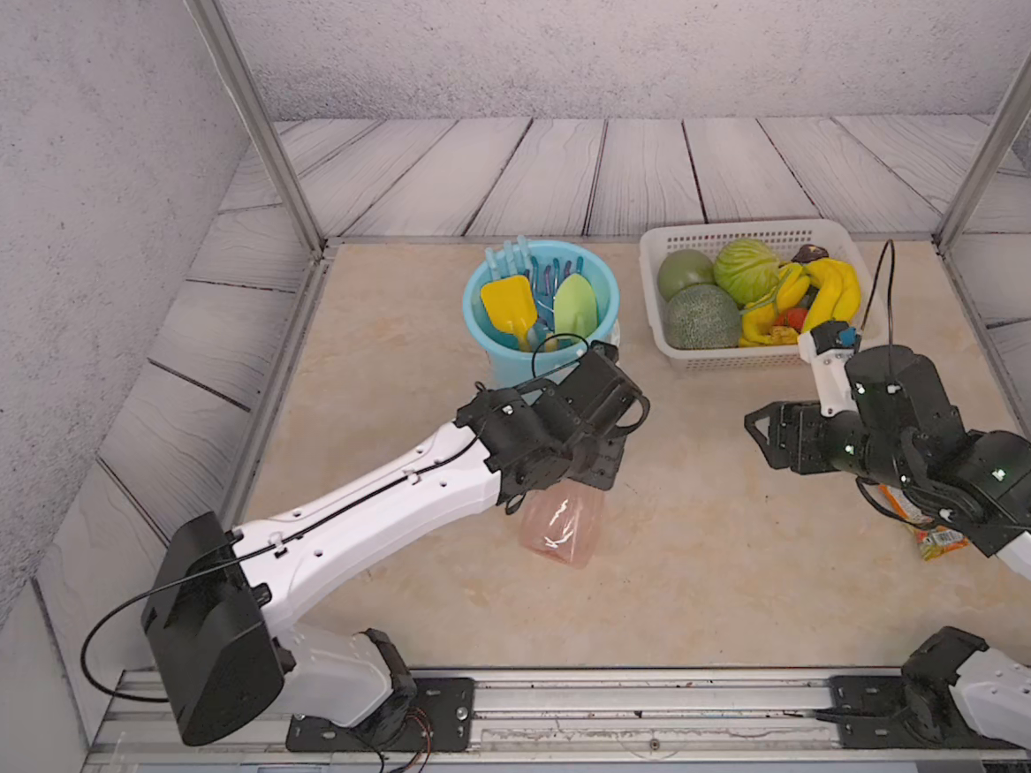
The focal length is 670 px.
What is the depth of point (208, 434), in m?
0.93
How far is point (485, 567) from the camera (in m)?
0.85
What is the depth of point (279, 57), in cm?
99.5
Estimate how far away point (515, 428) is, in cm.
54.4
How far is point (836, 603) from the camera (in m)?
0.83
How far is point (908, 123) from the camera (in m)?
1.09
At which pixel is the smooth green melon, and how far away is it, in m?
(679, 269), 1.090 m
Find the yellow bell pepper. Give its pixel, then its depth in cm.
(760, 326), 104.0 cm
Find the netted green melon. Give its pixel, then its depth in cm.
(698, 315), 97.3 cm
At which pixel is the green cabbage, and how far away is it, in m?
(746, 270), 1.007 m
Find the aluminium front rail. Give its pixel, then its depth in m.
(670, 716), 0.757 m
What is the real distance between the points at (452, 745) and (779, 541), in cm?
45.4
